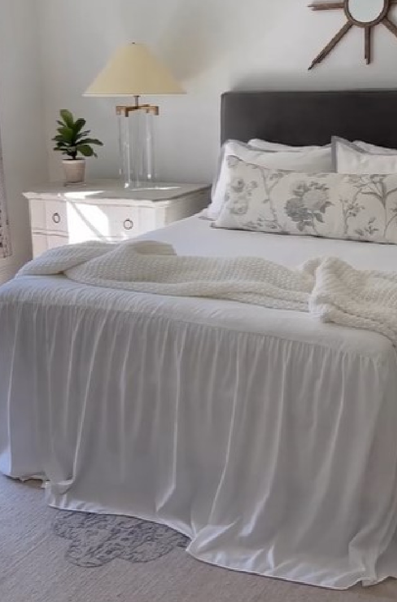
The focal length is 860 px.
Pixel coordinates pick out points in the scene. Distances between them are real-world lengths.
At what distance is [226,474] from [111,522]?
0.43 metres

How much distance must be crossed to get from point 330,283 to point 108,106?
9.13ft

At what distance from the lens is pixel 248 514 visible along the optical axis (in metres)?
2.64

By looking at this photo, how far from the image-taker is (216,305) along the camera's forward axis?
2.72 meters

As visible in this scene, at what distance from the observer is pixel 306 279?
111 inches

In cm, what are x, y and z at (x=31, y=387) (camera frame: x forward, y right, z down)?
(301, -59, 30)

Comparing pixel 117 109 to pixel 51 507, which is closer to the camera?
pixel 51 507

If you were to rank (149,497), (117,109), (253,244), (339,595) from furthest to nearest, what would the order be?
(117,109) > (253,244) > (149,497) > (339,595)

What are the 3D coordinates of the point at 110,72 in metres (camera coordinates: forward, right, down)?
(4.40, -0.46, -1.18)

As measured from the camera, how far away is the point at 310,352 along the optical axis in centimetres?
249

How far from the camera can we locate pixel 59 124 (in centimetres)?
519

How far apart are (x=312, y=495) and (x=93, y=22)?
3380 millimetres

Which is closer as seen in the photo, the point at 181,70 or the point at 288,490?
the point at 288,490

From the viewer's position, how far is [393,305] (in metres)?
2.60

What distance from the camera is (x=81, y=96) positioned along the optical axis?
5.13 meters

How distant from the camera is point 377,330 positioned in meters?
2.46

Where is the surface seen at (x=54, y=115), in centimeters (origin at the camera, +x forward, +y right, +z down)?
(527, -89, -115)

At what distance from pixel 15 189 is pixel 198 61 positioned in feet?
4.48

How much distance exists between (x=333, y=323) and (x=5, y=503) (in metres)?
1.28

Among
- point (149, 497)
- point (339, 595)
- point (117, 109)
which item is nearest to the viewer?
point (339, 595)

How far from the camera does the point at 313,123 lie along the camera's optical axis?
4268 mm

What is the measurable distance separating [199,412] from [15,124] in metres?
2.96

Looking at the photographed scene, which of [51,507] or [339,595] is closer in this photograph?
[339,595]
